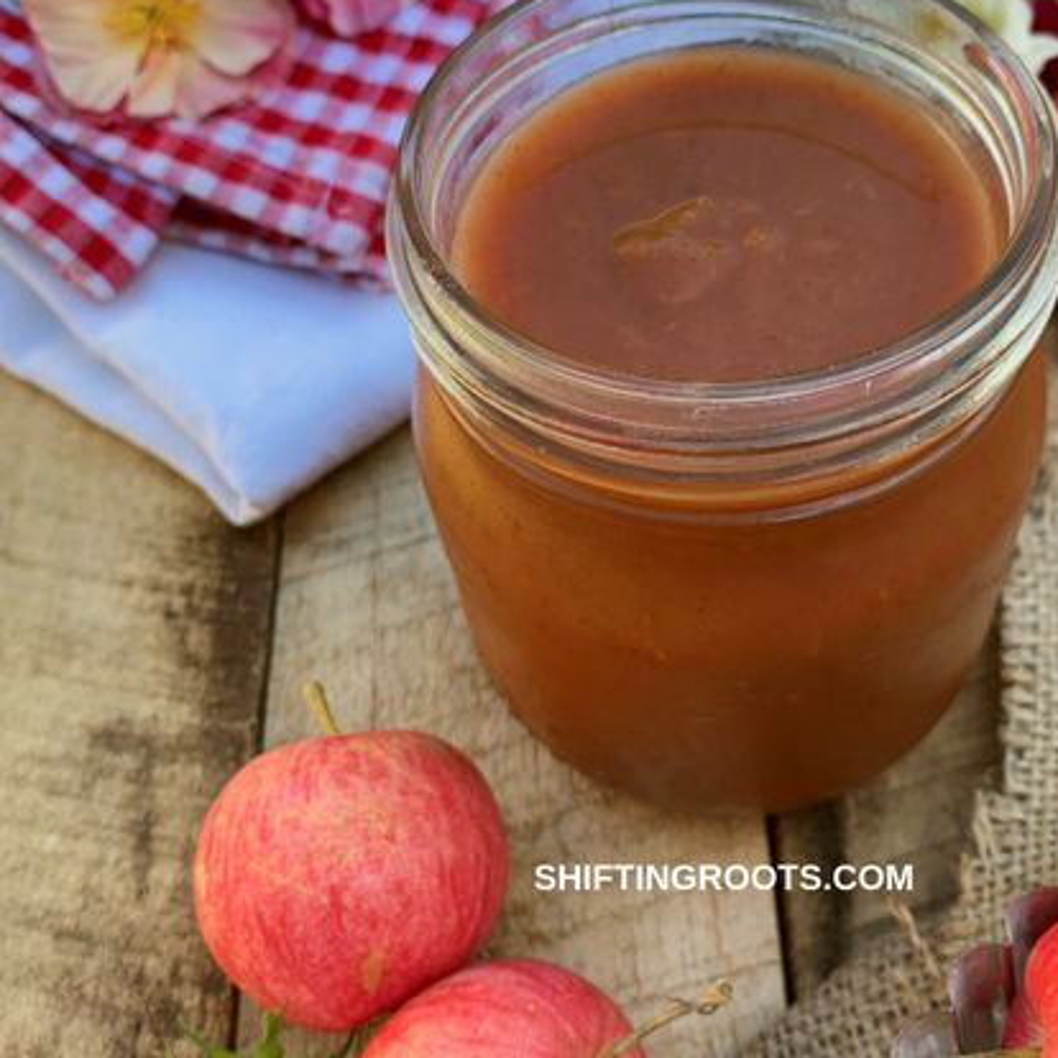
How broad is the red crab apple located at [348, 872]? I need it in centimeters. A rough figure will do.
4 centimeters
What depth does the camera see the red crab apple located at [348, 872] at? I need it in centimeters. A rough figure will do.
41 centimeters
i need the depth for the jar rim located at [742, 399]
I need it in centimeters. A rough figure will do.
38 centimeters
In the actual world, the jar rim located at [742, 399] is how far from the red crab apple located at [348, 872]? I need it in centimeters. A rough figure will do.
8 centimeters
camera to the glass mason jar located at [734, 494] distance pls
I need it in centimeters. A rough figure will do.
39 centimeters
